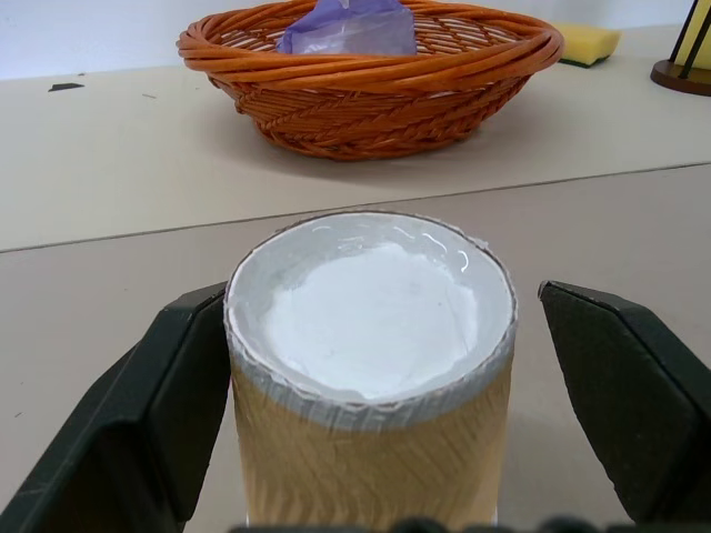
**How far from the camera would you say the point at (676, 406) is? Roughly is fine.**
0.06 meters.

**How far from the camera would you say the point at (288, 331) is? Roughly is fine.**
0.08 meters.

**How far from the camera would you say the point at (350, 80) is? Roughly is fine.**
0.24 meters.

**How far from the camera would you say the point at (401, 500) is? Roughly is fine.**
0.07 meters.

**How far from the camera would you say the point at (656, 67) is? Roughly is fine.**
0.45 meters.

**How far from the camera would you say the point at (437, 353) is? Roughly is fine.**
0.07 meters.

